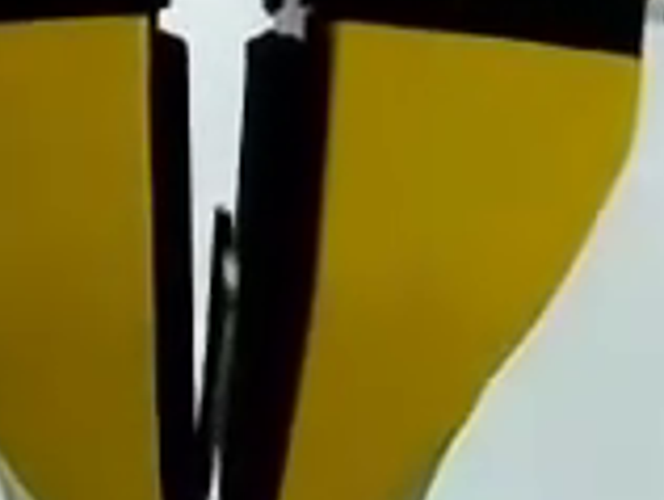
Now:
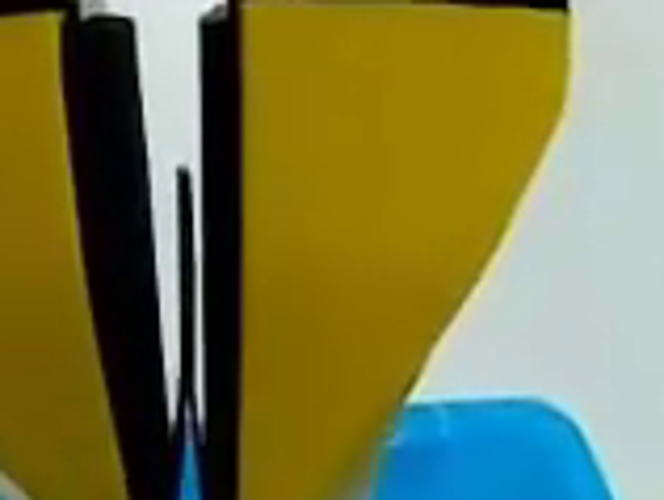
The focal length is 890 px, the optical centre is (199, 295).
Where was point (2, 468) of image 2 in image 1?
moved
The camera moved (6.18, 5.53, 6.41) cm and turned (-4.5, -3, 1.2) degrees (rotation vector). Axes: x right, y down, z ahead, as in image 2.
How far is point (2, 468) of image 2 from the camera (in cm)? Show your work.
Match in image 1: it moved, so can't triangulate
Depth ≈ 6.7 cm
